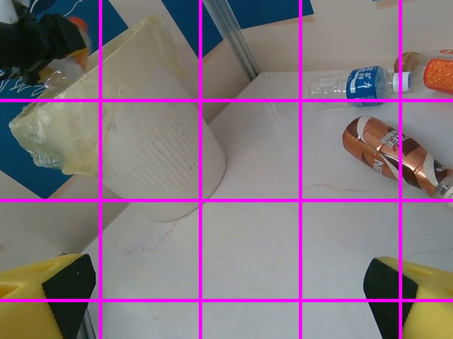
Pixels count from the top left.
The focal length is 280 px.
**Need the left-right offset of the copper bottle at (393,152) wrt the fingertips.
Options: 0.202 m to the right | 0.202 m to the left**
0.202 m to the right

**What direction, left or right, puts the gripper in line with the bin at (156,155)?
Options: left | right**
left

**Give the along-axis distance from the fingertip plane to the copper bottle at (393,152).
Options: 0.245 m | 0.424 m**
0.245 m

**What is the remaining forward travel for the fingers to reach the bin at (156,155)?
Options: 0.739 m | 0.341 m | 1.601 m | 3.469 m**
0.341 m

